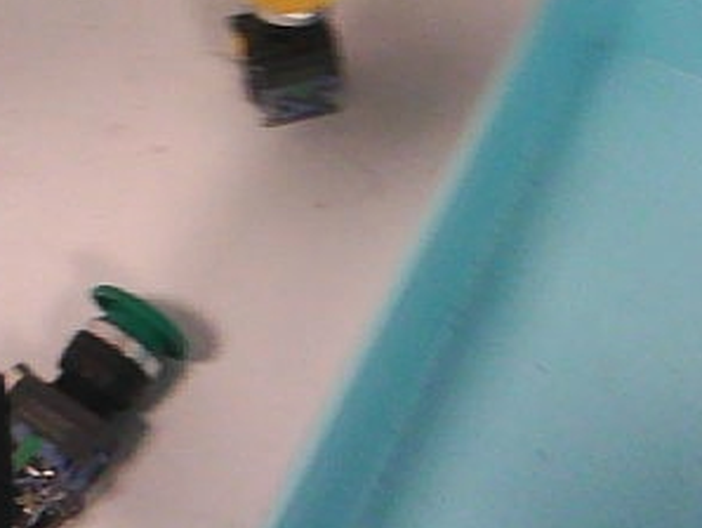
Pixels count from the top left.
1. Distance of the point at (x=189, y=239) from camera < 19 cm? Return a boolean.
False
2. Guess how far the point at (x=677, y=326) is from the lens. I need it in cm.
42.2
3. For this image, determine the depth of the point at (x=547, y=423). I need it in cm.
40.2
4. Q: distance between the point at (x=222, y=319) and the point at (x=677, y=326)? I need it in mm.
164
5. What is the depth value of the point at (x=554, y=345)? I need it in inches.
16.4
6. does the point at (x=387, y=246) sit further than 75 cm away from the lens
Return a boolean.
False
